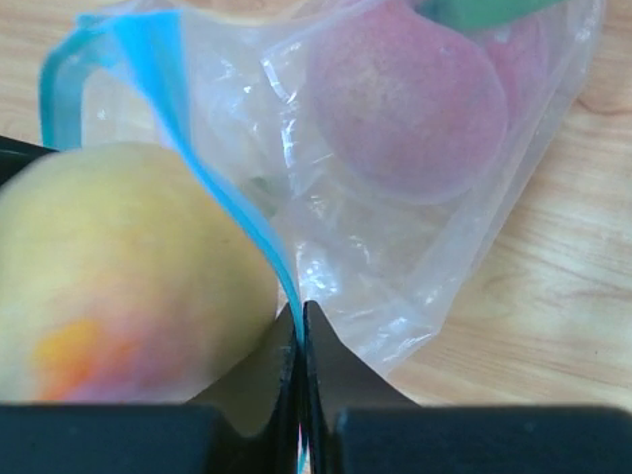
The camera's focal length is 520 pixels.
I'd like to know the distance between the spot at pixel (604, 111) and the spot at pixel (360, 123).
A) 88 millimeters B) 48 millimeters
A
Could you work out the distance between the spot at pixel (295, 160) and the spot at pixel (189, 315)?
A) 134 millimeters B) 258 millimeters C) 497 millimeters D) 956 millimeters
A
Report the depth value at the spot at pixel (131, 2).
A) 251 millimeters B) 469 millimeters
A
how far is it the spot at pixel (135, 127) to the spot at pixel (131, 2)
A) 32 millimeters B) 17 millimeters C) 112 millimeters D) 60 millimeters
D
Work out how far the spot at pixel (189, 315) is from the camera's viewpoint.
A) 203 millimeters B) 103 millimeters C) 400 millimeters D) 787 millimeters
B
